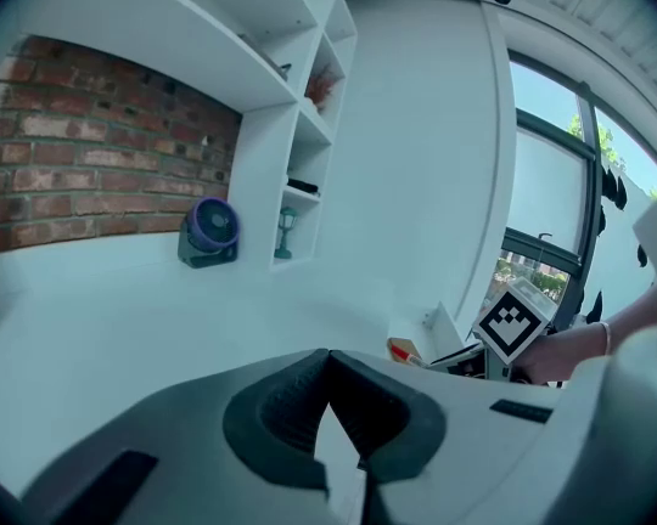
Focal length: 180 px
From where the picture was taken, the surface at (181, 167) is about 0.45 m away.
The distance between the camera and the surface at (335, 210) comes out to 0.77 m.
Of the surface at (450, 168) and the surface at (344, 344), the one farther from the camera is the surface at (450, 168).
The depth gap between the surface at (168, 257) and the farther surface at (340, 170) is 0.30 m.
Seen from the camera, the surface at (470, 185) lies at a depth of 0.65 m.
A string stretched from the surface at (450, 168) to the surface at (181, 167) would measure 1.01 m.
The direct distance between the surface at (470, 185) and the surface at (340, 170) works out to 0.58 m.
